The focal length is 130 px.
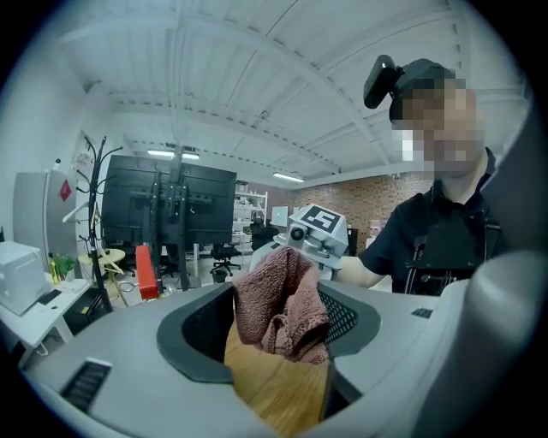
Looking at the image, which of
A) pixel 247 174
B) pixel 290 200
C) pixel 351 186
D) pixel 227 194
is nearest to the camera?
pixel 227 194

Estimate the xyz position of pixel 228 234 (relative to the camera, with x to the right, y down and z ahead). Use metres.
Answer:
(-0.389, 0.192, 1.173)

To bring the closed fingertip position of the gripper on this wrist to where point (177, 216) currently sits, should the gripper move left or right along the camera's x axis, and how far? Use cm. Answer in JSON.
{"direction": "left", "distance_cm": 73.7}

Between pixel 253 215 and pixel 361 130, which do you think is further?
pixel 253 215

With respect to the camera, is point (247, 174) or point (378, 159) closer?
point (378, 159)

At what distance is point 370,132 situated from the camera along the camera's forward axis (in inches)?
66.11

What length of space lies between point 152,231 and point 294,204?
504.2 centimetres

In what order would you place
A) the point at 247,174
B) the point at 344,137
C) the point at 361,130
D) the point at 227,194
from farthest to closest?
the point at 247,174, the point at 344,137, the point at 361,130, the point at 227,194

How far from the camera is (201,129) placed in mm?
2159

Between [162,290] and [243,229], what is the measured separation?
10.407ft

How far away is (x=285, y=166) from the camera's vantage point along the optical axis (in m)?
3.998

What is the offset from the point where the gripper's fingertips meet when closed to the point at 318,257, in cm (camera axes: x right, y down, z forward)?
(5.6, 0.5, 5.1)

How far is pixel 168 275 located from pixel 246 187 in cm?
289.9

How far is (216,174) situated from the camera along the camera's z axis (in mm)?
1124

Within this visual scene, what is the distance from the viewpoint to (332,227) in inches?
6.99

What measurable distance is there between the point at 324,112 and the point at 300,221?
7.453ft

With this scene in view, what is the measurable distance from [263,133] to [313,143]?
1112mm

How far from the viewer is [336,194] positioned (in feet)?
12.396

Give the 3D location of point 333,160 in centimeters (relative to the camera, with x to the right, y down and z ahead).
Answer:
(176.3, -149.8, 321.5)

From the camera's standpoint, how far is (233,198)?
48.21 inches

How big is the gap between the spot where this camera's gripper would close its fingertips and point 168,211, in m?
1.057

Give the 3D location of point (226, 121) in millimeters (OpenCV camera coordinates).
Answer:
(-751, -1613, 1908)

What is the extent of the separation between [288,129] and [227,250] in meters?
2.655

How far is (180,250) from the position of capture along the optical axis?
33.22 inches

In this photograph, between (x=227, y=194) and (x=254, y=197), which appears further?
(x=254, y=197)

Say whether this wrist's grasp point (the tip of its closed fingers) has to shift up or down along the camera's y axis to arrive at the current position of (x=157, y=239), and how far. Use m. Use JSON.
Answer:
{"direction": "down", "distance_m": 0.137}

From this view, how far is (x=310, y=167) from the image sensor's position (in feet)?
12.613
